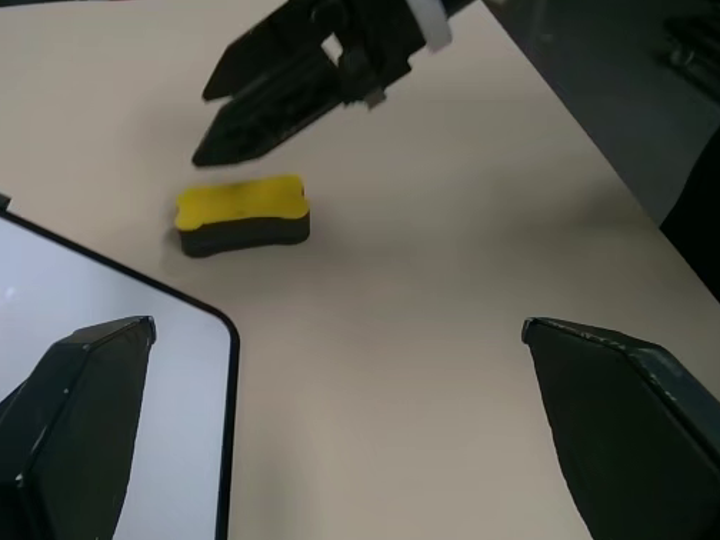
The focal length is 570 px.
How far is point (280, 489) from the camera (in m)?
0.194
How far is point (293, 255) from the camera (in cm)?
28.0
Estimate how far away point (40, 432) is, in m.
0.062
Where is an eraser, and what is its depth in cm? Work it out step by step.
Pixel: (242, 216)
Edges: (174, 225), (307, 205)
Apparent size = sqrt((307 - 174)^2 + (225 - 205)^2) = 134 px
Physical size ≈ 6.7 cm
Depth = focal length * physical size / apparent size = 570 * 6.7 / 134 = 28.5 cm
